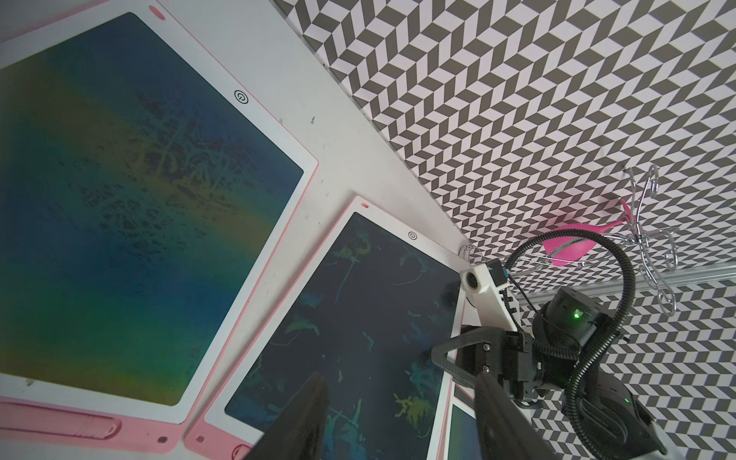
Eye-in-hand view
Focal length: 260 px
depth reading for the spot at 644,416 (metres) = 0.256
depth reading for the spot at 633,347 (metres) = 0.718
depth reading for the spot at 409,267 (metres) = 0.333
depth reading for the spot at 562,141 (metres) = 0.440
depth reading for the spot at 521,147 (metres) = 0.461
depth reading for the spot at 77,158 (metres) = 0.153
depth at the spot at 308,222 (metres) = 0.292
3D distance between the spot at 77,158 and the spot at 644,416 (metres) = 0.502
